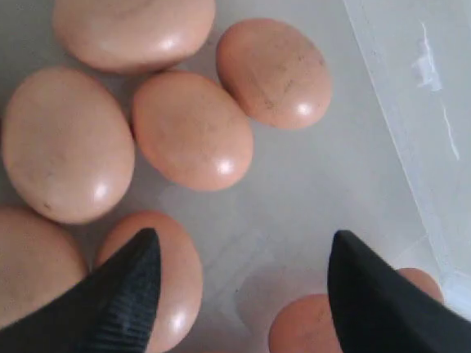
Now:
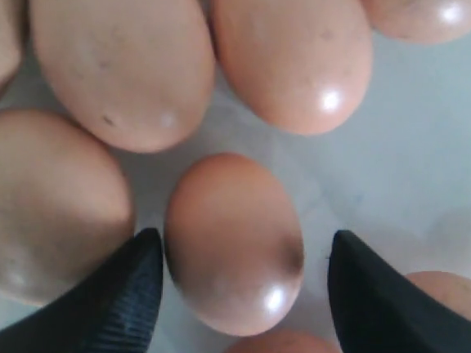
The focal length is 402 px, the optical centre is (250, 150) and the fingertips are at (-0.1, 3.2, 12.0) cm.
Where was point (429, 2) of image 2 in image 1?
[284, 106]
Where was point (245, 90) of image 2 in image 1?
[161, 168]
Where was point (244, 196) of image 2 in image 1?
[165, 241]
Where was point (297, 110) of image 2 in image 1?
[203, 175]
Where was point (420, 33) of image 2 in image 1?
[283, 124]
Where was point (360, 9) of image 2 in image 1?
[240, 110]
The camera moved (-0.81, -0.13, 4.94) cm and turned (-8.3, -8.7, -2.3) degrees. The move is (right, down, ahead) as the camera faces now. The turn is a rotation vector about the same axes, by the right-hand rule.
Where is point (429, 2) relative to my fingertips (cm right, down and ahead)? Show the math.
In image 1: (284, 106)
Lens distortion: small
Corrected for the turn = (284, 106) rotated by (8.3, 8.7, 2.3) degrees = (352, 46)
Shift in x = 352 - 429 = -77 px
Pixels from centre = 352 - 250 = 102 px
Depth = (focal length × move right - pixels from centre × move ahead) / shift = (402 × (-0.81) - 102 × 4.94) / (-77) = (-325.62 - 503.88) / (-77) = -829.5 / (-77) = 10.8 cm
Right of the camera = (x - centre x) × depth / focal length = (429 - 250) × 10.8 / 402 = 4.8 cm
Down from the camera = (y - centre y) × depth / focal length = (2 - 150) × 10.8 / 402 = -4.0 cm
From the fingertips = (right, down, depth) - fingertips = (4.8, -4.0, 10.8) - (-0.1, 3.2, 12.0) = (4.9, -7.2, -1.2) cm
Between the fingers? no
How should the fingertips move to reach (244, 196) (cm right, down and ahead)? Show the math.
In image 1: (165, 241)
Lens distortion: small
Corrected for the turn = (165, 241) rotated by (8.3, 8.7, 2.3) degrees = (226, 178)
Shift in x = 226 - 244 = -18 px
Pixels from centre = 226 - 250 = -24 px
Depth = (focal length × move right - pixels from centre × move ahead) / shift = (402 × (-0.81) - (-24) × 4.94) / (-18) = (-325.62 - (-118.56)) / (-18) = -207.06 / (-18) = 11.5 cm
Right of the camera = (x - centre x) × depth / focal length = (244 - 250) × 11.5 / 402 = -0.2 cm
Down from the camera = (y - centre y) × depth / focal length = (196 - 150) × 11.5 / 402 = 1.3 cm
From the fingertips = (right, down, depth) - fingertips = (-0.2, 1.3, 11.5) - (-0.1, 3.2, 12.0) = (-0.1, -1.9, -0.5) cm
Between the fingers? no
